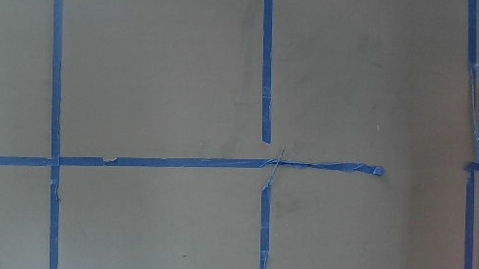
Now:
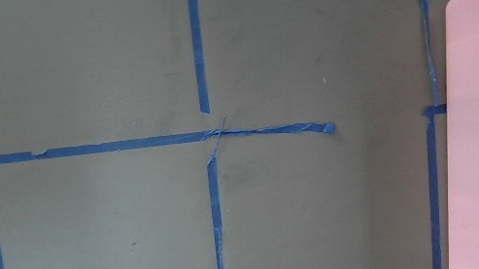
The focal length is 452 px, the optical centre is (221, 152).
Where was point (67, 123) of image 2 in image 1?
[139, 136]
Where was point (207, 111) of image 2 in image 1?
[268, 141]
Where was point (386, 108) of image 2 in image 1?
[431, 158]
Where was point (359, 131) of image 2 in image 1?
[405, 177]
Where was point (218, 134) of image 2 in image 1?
[275, 163]
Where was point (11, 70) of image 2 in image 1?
[97, 82]
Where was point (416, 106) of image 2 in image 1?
[459, 160]
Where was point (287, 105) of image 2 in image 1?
[341, 145]
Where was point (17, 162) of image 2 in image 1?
[87, 166]
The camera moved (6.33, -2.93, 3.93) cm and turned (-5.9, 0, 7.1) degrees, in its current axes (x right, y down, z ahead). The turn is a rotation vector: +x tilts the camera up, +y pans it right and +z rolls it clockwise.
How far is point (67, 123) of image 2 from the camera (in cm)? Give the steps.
Same point in image 1: (139, 136)
Lens distortion: small
Without the rotation = (139, 136) rotated by (5.9, 0, -7.1) degrees = (134, 100)
Disparity in x = 134 - 67 = 67 px
Pixels from centre = 134 - 221 = -87 px
Depth = (focal length * move right - pixels from centre * move ahead) / disparity = (452 * 6.33 - (-87) * 3.93) / 67 = (2861.16 - (-341.91)) / 67 = 3203.07 / 67 = 47.8 cm
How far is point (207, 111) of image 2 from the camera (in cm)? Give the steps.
Same point in image 1: (268, 141)
Lens distortion: small
Without the rotation = (268, 141) rotated by (5.9, 0, -7.1) degrees = (264, 88)
Disparity in x = 264 - 207 = 57 px
Pixels from centre = 264 - 221 = 43 px
Depth = (focal length * move right - pixels from centre * move ahead) / disparity = (452 * 6.33 - 43 * 3.93) / 57 = (2861.16 - 168.99) / 57 = 2692.17 / 57 = 47.2 cm
